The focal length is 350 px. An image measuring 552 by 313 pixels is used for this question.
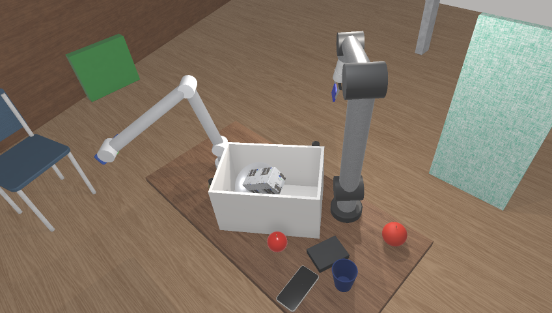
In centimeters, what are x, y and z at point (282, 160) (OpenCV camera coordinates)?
(2.4, 1.7, 140.5)

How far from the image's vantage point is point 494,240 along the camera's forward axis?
2.205m

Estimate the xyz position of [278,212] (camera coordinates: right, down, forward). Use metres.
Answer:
(0.010, 0.193, 1.227)

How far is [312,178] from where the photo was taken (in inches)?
57.09

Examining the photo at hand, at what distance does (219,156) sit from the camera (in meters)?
1.529

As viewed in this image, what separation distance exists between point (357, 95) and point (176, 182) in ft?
3.187

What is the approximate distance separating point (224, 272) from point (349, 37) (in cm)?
155.6

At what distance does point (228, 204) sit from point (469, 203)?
1.904 m

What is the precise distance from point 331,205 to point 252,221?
0.312 m

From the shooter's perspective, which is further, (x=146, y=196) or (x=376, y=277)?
(x=146, y=196)

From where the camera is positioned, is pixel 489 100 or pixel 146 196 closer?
pixel 489 100

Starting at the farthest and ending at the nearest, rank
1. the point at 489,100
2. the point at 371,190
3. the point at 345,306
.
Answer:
1. the point at 371,190
2. the point at 489,100
3. the point at 345,306

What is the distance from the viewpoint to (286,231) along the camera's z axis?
1298mm

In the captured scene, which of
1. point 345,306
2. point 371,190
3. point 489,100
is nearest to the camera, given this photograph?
point 345,306

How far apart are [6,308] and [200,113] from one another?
6.081 ft

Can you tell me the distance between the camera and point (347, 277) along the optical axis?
1174 mm

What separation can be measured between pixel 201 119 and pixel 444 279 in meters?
1.661

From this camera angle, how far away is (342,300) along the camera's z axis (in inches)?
44.39

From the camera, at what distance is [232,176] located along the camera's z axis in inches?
57.45

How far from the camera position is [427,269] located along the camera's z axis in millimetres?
2098

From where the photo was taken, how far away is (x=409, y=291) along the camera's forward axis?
2.010 meters

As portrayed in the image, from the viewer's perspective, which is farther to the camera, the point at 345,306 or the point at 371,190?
the point at 371,190

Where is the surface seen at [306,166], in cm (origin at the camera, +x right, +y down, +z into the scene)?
(12.0, 4.0, 140.7)
